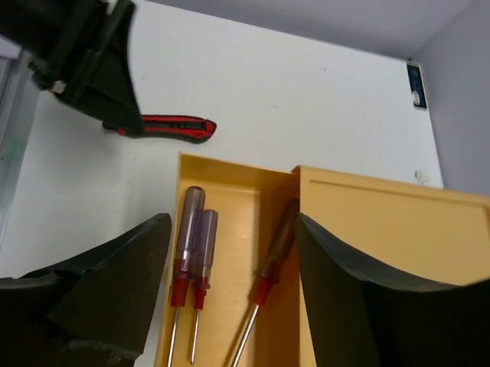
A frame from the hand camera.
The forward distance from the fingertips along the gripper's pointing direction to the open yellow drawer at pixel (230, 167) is 0.094 m.
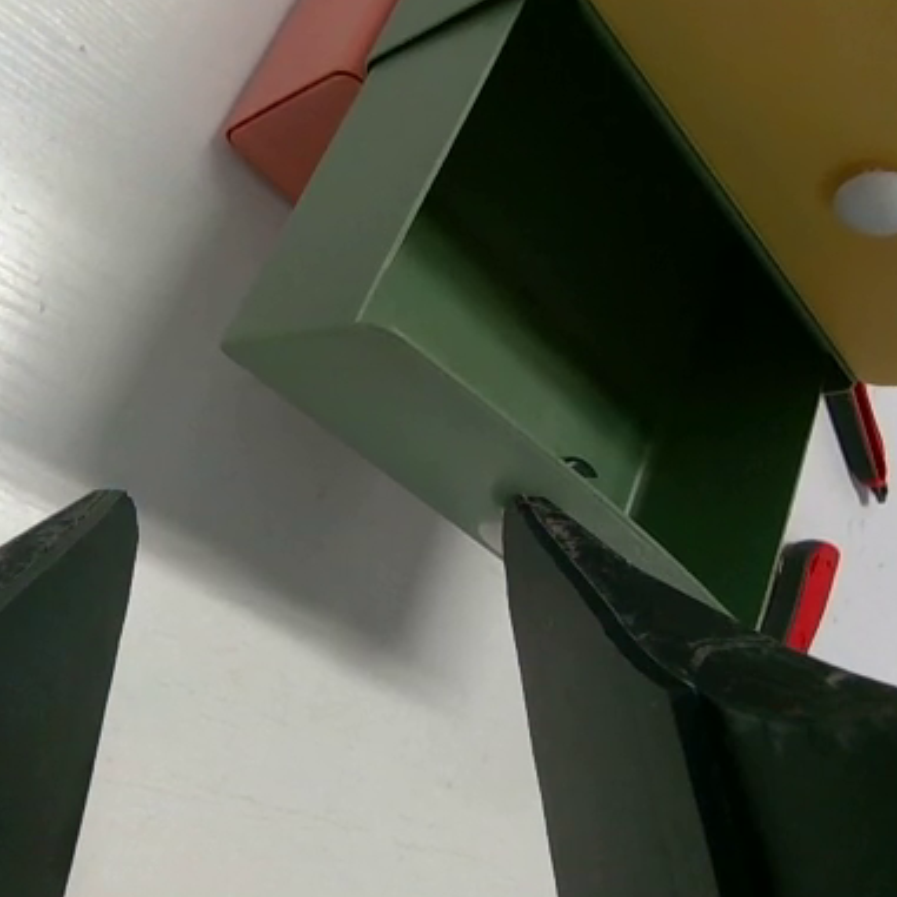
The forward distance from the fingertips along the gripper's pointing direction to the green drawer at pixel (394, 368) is 0.052 m.
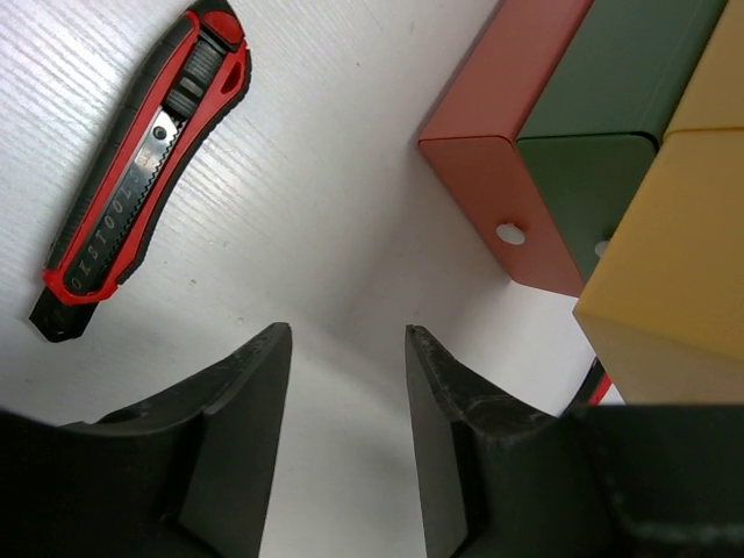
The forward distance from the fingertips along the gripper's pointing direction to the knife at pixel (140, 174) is 0.071 m.
